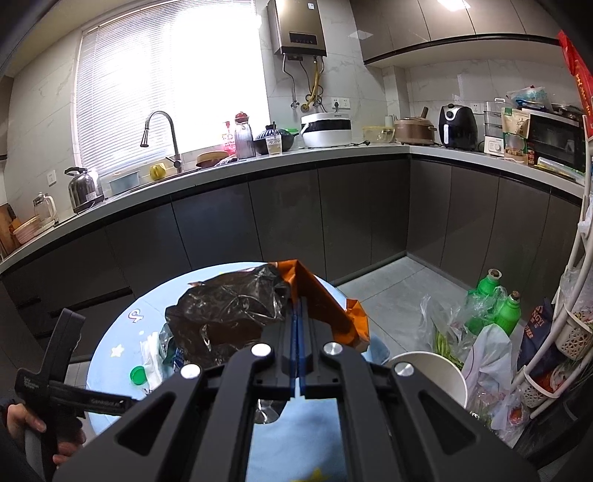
**Please determine how far apart the orange wrapper located at (322,300) and the round blue desk located at (111,333) are. (Unit: centimeters) Round it.**
54 centimeters.

**Which one is farther, camera-wise: the orange wrapper located at (322,300) or the white bin located at (449,373)?**
The white bin.

**Distance from the white bin located at (449,373) to the point at (199,142)? (Unit: centimeters) Round it.**
161 centimeters.

**How far away does the round blue desk located at (111,333) sit from the point where this was shot? (Unit: centimeters) Round it.**
37 centimeters.

**Of the point at (334,381) and the point at (483,231), which sits deeper in the scene?**
The point at (483,231).

